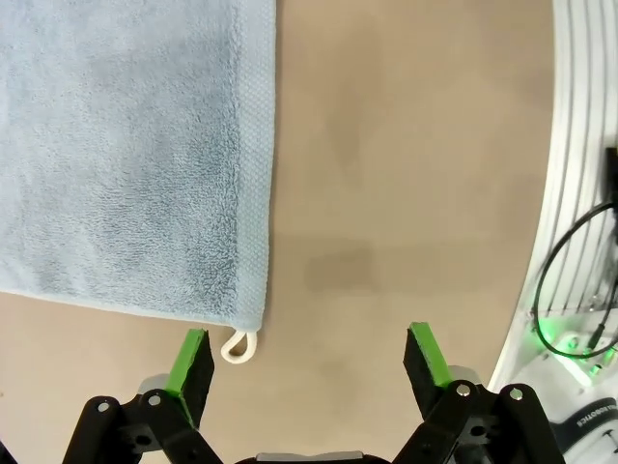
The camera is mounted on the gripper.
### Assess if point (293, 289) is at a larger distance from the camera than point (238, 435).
No.

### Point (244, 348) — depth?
0.217m.

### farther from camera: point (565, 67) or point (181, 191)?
Point (565, 67).

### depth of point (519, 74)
0.155m.

